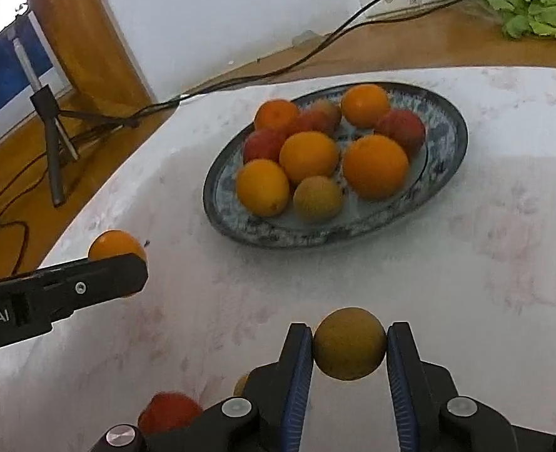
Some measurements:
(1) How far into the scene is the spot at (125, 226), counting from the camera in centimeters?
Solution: Approx. 31 cm
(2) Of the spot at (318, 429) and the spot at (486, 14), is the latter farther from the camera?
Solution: Yes
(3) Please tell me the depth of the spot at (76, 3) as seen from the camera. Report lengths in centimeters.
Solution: Approx. 41 cm
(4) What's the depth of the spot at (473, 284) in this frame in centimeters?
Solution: Approx. 16 cm
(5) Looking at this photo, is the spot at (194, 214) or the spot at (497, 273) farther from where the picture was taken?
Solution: The spot at (194, 214)
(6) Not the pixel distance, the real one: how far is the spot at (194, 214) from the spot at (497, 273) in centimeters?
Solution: Approx. 21 cm
